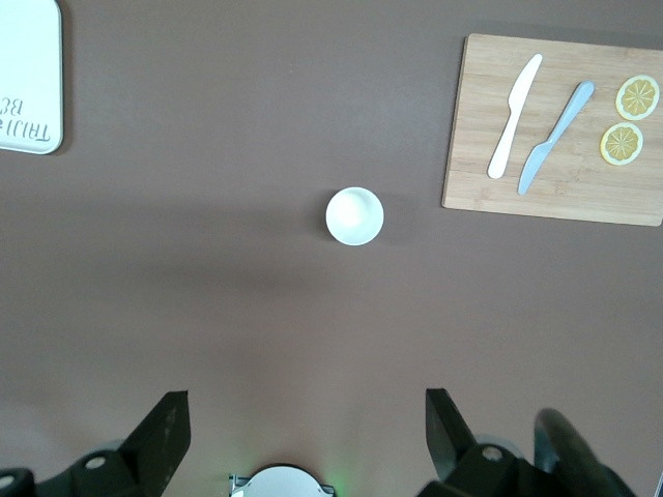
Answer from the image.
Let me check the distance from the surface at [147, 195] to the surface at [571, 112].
24.8in
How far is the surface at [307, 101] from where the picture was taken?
22.5in
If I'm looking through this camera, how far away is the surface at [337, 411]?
26.9in
